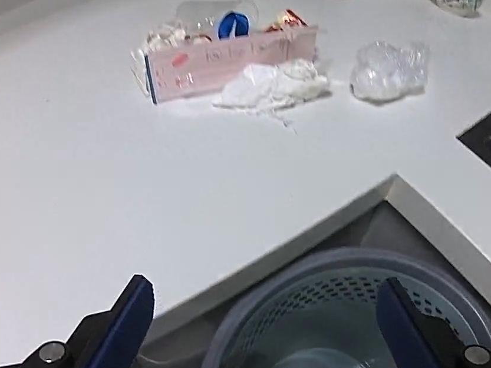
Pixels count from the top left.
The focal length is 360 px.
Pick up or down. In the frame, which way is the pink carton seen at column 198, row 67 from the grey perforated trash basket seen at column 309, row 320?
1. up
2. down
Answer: 1. up
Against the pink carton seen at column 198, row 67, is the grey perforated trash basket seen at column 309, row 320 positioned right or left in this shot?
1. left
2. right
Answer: 2. right
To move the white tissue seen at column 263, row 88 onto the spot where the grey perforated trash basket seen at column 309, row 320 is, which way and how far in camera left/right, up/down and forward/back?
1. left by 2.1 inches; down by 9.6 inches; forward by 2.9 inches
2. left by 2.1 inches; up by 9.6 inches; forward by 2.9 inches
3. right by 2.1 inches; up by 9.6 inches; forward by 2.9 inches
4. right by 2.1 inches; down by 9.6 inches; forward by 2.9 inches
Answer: 4. right by 2.1 inches; down by 9.6 inches; forward by 2.9 inches
